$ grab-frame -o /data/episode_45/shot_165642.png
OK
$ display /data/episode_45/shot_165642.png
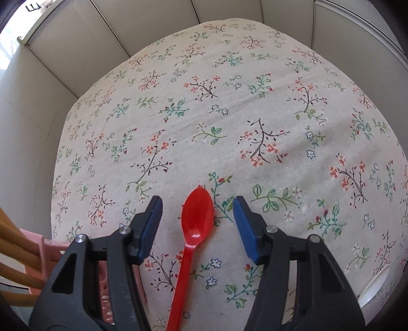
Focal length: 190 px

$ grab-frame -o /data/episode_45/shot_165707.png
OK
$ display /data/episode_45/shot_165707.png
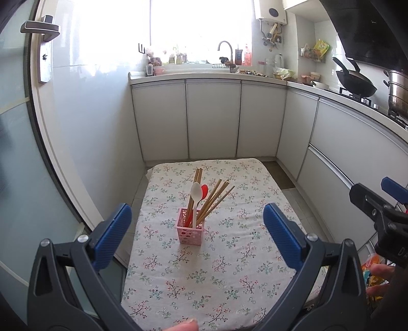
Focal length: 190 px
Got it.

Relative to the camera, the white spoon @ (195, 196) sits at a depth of 40.6 centimeters.
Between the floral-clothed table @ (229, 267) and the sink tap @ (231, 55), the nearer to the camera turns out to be the floral-clothed table.
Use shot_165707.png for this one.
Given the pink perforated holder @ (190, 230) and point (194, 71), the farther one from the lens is point (194, 71).
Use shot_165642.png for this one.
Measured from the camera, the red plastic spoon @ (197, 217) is 11.6 centimeters away.
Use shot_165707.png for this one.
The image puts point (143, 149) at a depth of 121.4 centimeters.
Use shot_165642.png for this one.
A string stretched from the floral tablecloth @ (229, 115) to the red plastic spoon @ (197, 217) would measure 10.8 centimeters.
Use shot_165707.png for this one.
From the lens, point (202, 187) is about 39.9 centimeters away.
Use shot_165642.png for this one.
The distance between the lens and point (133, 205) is 14.6 centimeters.
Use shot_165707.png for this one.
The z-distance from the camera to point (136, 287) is 29.1 centimeters.
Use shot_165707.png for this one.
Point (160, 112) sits 106.8 centimeters from the camera.
